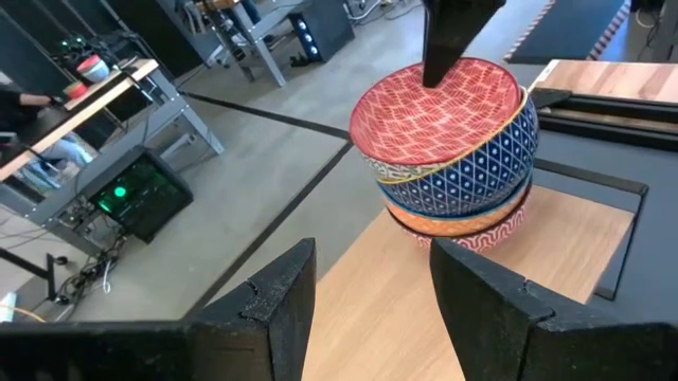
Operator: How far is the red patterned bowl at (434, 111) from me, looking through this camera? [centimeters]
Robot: 25.5 cm, roughly.
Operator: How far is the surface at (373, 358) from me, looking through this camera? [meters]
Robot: It's roughly 0.277 m from the lens.
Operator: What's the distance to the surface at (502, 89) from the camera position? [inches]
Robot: Somewhere near 9.2 in.
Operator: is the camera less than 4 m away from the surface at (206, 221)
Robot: Yes
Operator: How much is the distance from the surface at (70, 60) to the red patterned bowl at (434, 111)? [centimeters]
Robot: roughly 256.3 cm
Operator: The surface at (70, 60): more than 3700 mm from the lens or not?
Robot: No
